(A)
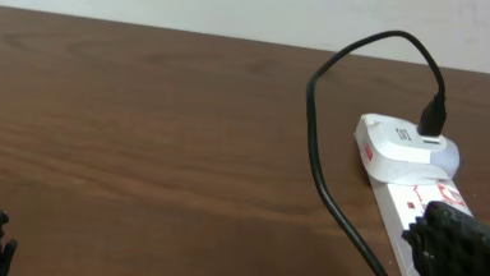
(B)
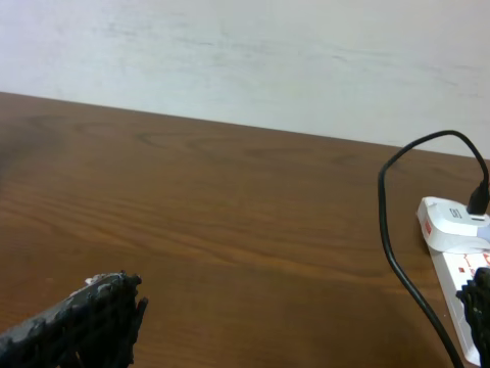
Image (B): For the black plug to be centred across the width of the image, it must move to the left.
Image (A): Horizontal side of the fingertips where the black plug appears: right
